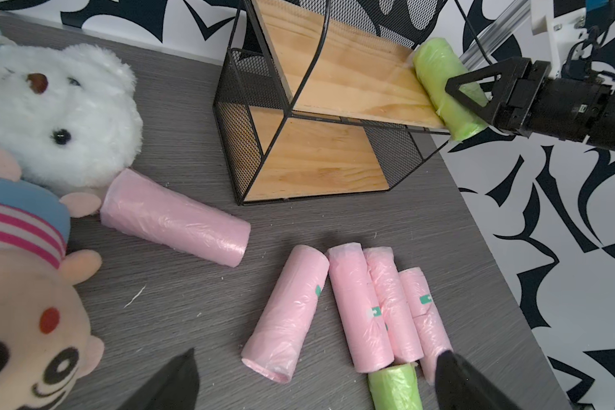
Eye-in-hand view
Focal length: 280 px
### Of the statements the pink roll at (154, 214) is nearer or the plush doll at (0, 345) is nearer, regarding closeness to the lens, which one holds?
the plush doll is nearer

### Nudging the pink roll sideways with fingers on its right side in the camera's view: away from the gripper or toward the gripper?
away from the gripper

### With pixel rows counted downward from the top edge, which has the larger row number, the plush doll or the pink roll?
the plush doll

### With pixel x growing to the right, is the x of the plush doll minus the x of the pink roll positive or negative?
negative

